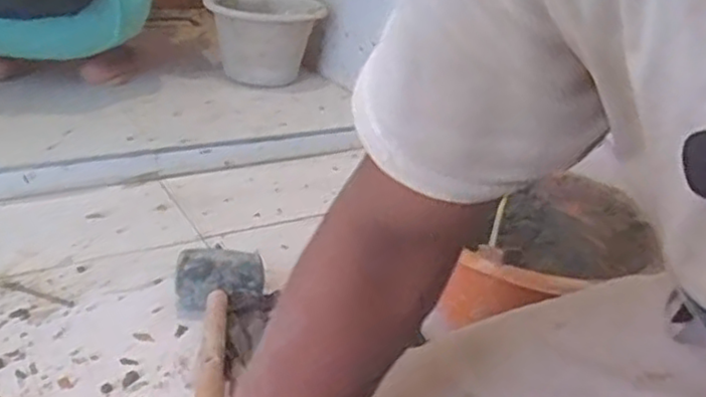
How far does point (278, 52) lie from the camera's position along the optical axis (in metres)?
1.41

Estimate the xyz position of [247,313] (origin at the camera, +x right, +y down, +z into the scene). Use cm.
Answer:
(-12.4, 13.3, 81.8)

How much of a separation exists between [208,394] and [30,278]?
327 mm

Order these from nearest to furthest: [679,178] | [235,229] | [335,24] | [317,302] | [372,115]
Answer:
[679,178]
[372,115]
[317,302]
[235,229]
[335,24]

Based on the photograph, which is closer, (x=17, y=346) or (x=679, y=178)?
(x=679, y=178)

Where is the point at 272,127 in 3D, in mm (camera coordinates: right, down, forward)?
(-147, -128, 1246)

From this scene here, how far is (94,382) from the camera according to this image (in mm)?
714

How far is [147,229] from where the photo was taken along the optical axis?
994mm

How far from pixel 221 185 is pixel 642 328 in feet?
2.48

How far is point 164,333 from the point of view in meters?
0.80

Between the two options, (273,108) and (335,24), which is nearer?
(273,108)

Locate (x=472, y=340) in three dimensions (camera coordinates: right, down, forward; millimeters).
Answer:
(90, 109, 551)

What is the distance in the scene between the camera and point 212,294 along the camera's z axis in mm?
802

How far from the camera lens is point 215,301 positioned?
79.3cm

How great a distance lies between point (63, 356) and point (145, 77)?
0.79 metres

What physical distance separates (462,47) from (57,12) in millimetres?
1008

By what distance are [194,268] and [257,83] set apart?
68.4 centimetres

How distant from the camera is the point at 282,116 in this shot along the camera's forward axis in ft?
4.18

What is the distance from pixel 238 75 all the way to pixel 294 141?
23.9 cm

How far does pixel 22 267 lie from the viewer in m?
0.87

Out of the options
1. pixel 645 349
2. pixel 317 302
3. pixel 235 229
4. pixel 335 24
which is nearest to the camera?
pixel 317 302

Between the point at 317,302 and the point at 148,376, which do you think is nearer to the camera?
the point at 317,302

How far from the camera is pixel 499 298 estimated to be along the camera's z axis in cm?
67.3
